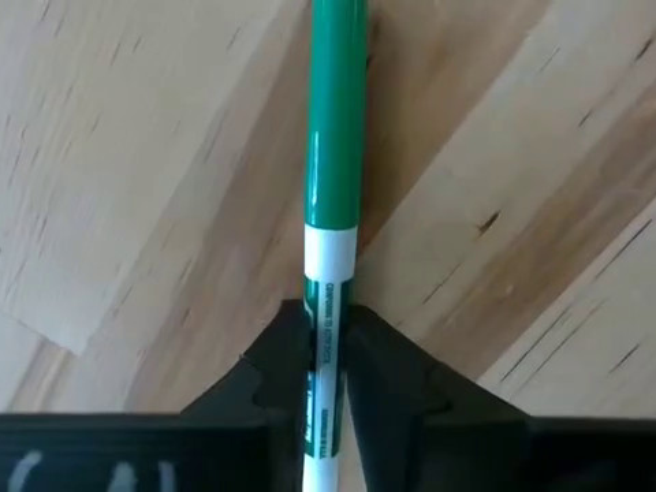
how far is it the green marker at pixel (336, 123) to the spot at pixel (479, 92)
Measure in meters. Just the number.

0.024

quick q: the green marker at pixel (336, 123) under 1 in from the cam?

No.

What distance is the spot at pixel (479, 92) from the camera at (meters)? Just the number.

0.076

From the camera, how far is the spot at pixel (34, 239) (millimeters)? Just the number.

84

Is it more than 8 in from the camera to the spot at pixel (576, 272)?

No.

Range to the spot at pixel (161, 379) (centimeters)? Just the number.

9.2

